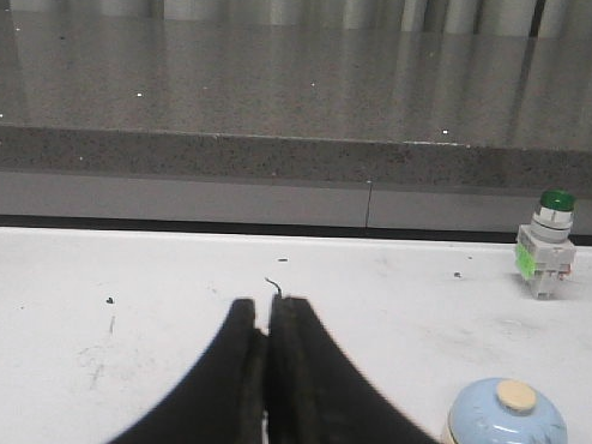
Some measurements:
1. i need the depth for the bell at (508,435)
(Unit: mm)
About 303 mm.
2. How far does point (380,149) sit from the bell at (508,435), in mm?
Roughly 265 mm in a straight line.
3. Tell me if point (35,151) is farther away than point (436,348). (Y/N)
Y
